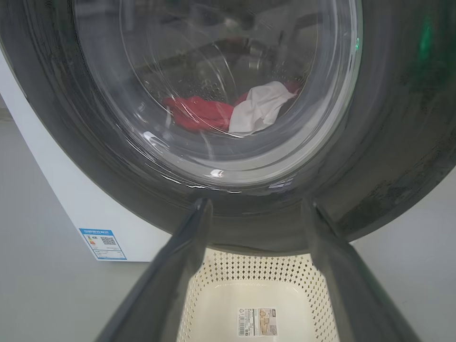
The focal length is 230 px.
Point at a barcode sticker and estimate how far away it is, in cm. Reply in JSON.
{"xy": [258, 324], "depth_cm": 46.8}
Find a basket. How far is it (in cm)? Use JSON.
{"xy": [241, 283], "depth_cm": 53.0}
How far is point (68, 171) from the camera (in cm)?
37.3
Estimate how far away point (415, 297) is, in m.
0.537
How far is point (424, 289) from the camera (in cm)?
55.4
